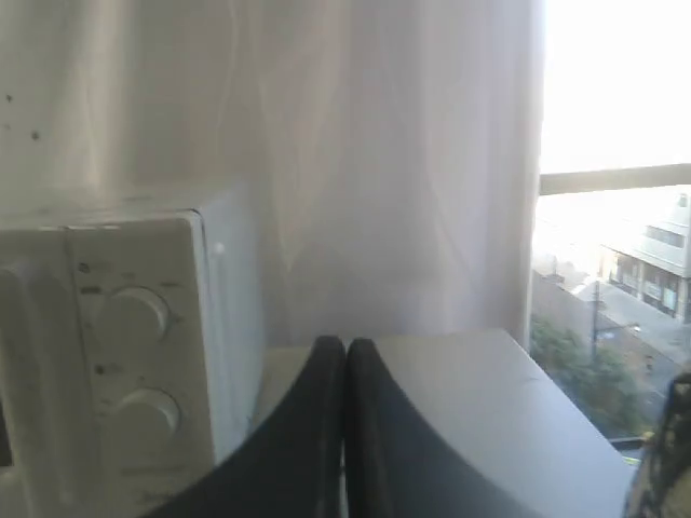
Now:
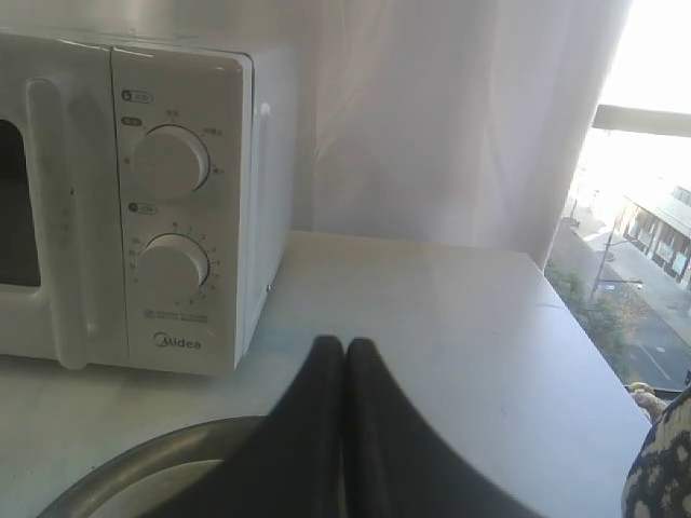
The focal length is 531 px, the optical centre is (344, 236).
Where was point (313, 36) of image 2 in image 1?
[263, 161]
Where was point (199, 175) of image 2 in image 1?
[160, 328]
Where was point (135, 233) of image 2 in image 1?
[104, 395]
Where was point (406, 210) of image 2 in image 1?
[378, 307]
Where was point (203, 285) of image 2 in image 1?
[176, 433]
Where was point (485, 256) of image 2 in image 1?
[461, 341]
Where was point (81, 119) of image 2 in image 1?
[41, 295]
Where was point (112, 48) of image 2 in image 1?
[66, 226]
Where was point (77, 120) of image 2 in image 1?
[37, 298]
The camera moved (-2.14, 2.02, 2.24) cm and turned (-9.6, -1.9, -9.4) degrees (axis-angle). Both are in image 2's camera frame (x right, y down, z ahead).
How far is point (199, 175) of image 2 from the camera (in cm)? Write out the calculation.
Match in image 1: (160, 328)
Lens distortion: small
Without the rotation = (160, 328) rotated by (9.6, 1.9, 9.4) degrees = (176, 209)
Disparity in y = 209 - 175 = 34 px
Pixels from centre = 209 - 236 = -27 px
Depth = (focal length * move down - pixels from centre * move ahead) / disparity = (531 * 2.02 - (-27) * 2.24) / 34 = (1072.62 - (-60.48)) / 34 = 1133.1 / 34 = 33.3 cm
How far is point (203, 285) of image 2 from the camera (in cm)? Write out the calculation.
Match in image 1: (176, 433)
Lens distortion: small
Without the rotation = (176, 433) rotated by (9.6, 1.9, 9.4) degrees = (180, 309)
Disparity in y = 309 - 285 = 24 px
Pixels from centre = 309 - 236 = 73 px
Depth = (focal length * move down - pixels from centre * move ahead) / disparity = (531 * 2.02 - 73 * 2.24) / 24 = (1072.62 - 163.52) / 24 = 909.1 / 24 = 37.9 cm
